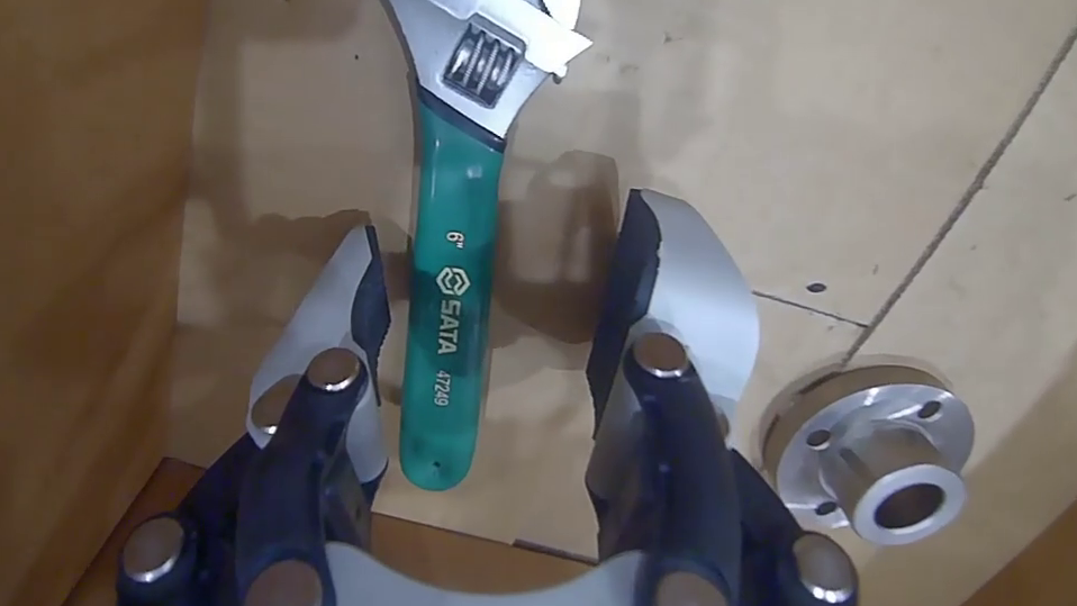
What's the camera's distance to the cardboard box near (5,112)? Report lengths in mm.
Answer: 68 millimetres.
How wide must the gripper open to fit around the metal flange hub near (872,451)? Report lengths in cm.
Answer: 6.0 centimetres.
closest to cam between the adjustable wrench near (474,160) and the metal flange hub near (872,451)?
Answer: The adjustable wrench.
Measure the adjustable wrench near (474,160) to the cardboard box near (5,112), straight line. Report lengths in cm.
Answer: 7.6 centimetres.
